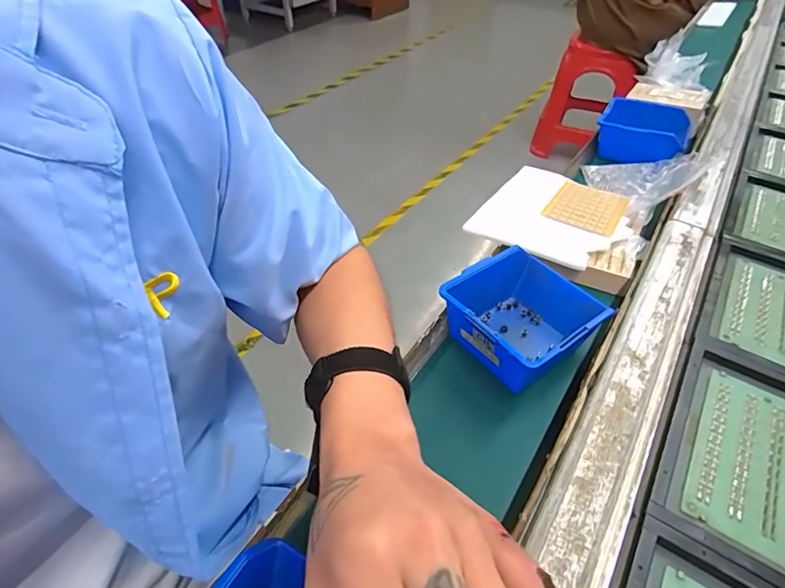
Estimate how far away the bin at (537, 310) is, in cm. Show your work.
Edges: (475, 263), (568, 356)
True span: about 13.0 cm
Span in the image = sqrt((568 - 475)^2 + (356 - 263)^2) = 132 px
Focal length: about 470 px
Distance = focal length * true span / span in the image = 470 * 13.0 / 132 = 46.3 cm
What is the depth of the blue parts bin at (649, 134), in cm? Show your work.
Edges: (598, 129), (691, 129)
True span: about 15.3 cm
Span in the image = 691 - 598 = 93 px
Distance = focal length * true span / span in the image = 470 * 15.3 / 93 = 77.3 cm
